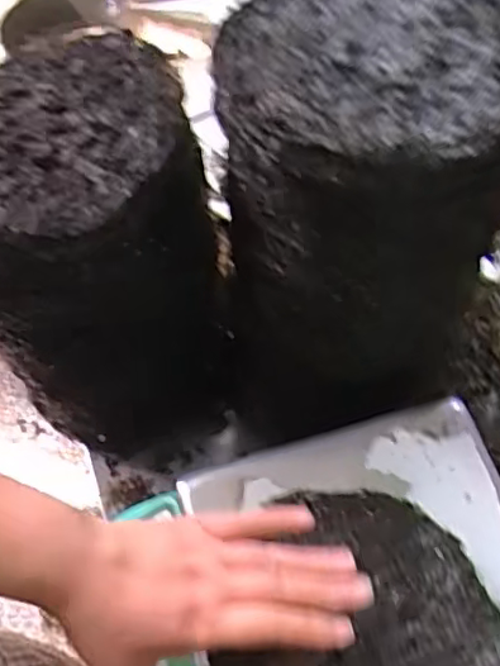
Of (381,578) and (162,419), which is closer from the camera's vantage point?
(381,578)

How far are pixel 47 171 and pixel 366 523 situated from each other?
0.313 metres

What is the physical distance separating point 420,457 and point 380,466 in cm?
3.3

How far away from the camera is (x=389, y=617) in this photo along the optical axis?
46.6cm

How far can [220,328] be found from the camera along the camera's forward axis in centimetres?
69.8

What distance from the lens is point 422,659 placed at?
45.3 cm

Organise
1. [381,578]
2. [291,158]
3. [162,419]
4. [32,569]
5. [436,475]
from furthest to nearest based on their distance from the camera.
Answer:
[162,419] → [436,475] → [381,578] → [291,158] → [32,569]

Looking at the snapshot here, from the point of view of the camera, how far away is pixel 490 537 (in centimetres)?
51.0

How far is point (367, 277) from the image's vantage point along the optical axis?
482mm

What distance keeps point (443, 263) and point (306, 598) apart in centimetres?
23.8

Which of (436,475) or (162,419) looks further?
(162,419)

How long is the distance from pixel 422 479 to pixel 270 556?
15.2 cm

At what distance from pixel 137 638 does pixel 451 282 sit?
31.6 centimetres

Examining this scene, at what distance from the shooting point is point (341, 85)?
441mm

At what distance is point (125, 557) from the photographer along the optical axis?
0.407m

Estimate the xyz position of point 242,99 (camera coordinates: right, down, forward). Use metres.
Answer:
(-0.004, -0.137, 0.445)

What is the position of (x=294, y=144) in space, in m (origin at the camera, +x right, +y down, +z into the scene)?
(0.025, -0.106, 0.426)

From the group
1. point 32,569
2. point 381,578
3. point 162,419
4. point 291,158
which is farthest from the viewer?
point 162,419

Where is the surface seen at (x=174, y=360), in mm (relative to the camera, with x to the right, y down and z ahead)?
(-75, 28, 727)

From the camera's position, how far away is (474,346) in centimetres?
80.2

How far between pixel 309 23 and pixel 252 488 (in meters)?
0.309

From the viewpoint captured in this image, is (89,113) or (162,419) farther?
(162,419)

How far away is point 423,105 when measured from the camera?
1.407 feet
